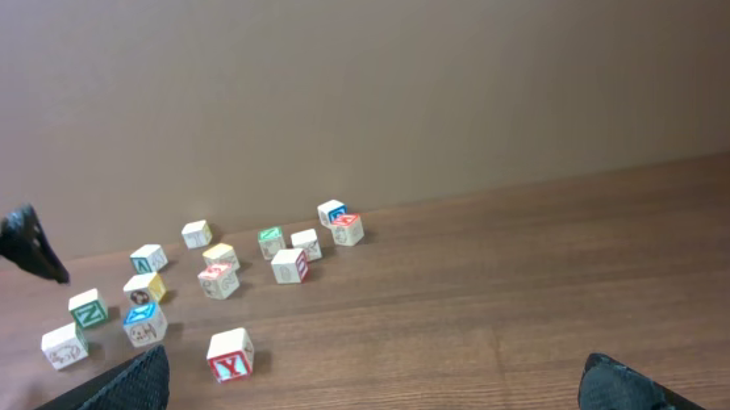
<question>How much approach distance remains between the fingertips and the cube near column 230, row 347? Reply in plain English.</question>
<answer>214 millimeters from the fingertips.</answer>
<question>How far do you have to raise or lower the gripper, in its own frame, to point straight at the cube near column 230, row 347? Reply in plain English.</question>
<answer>The gripper should go 183 millimeters down.</answer>
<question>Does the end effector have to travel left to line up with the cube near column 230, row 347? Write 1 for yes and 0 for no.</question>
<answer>1</answer>
